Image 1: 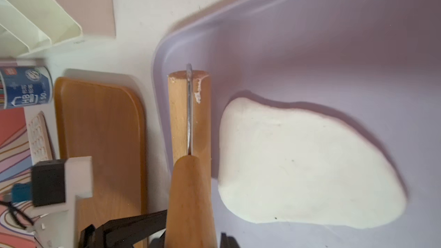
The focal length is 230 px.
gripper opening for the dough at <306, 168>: 78 mm
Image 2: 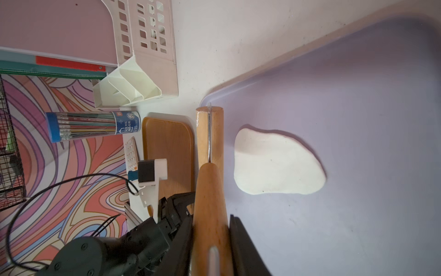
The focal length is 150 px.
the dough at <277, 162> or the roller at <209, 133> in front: the roller
